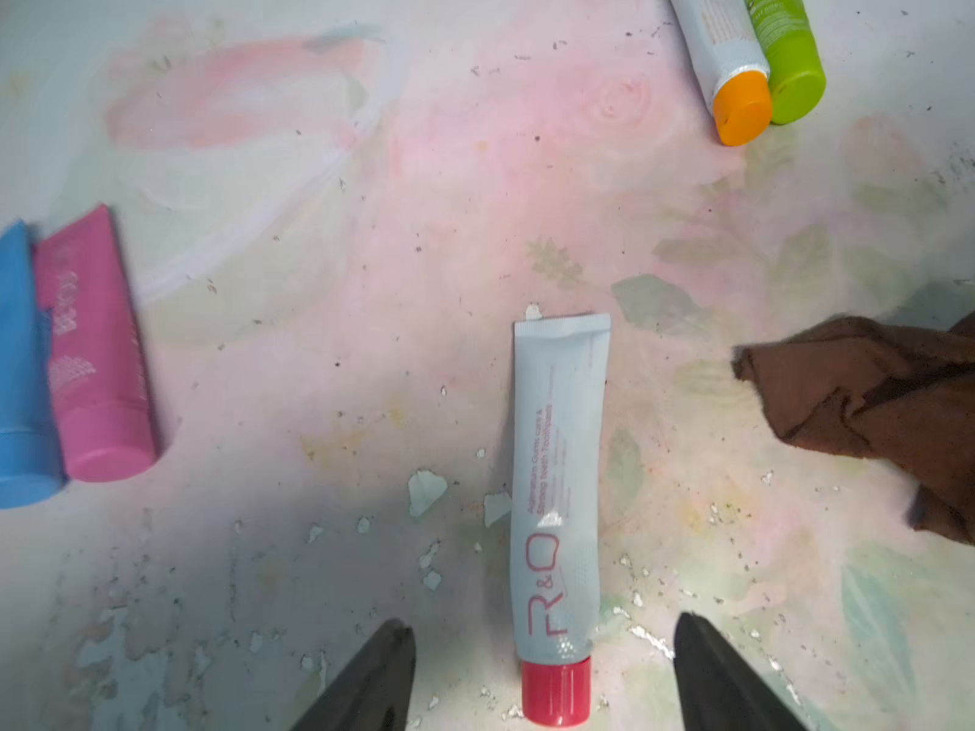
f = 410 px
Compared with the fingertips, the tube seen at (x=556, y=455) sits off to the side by six millimetres to the right.
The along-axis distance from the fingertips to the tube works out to ninety-nine millimetres.
